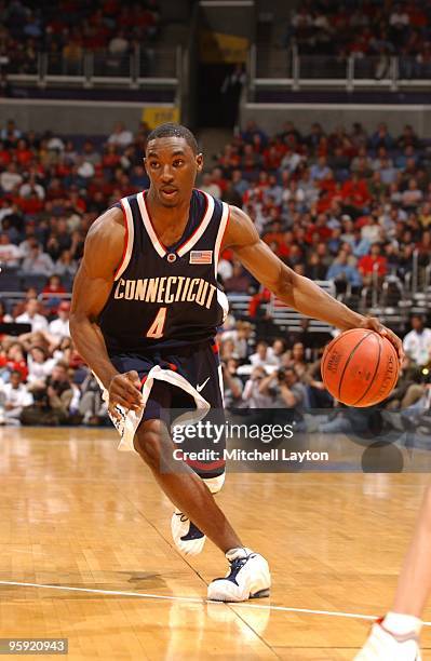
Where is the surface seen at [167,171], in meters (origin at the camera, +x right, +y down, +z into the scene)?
(-0.20, -0.68, 4.89)

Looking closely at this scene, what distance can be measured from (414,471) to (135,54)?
47.2 ft

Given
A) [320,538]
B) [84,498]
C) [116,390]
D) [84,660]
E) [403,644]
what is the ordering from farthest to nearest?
[84,498] > [320,538] > [116,390] > [84,660] > [403,644]

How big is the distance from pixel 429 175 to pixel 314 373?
7.88 metres

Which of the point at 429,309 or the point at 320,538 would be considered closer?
the point at 320,538

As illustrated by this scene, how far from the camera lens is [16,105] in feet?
74.7

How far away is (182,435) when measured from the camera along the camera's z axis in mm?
5234

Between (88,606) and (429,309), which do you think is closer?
(88,606)

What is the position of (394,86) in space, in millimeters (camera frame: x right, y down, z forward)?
(3477, -4724, 22281)

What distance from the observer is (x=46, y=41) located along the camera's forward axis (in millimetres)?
23438

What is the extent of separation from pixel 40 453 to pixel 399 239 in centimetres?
825

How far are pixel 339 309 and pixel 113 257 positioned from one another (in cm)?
110

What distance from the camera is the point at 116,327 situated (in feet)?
16.8

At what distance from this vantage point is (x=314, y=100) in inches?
888

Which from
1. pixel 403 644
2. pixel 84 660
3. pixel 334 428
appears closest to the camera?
pixel 403 644

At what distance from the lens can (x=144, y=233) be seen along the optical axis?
16.3ft

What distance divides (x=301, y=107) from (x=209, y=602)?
18.8 metres

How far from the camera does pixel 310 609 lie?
178 inches

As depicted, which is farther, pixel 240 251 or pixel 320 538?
pixel 320 538

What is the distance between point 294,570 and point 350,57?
1836 cm

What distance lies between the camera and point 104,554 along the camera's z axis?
5781mm

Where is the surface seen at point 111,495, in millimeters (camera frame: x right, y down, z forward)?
(-739, 1174, 8188)

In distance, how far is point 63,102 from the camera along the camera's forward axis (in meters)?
22.8
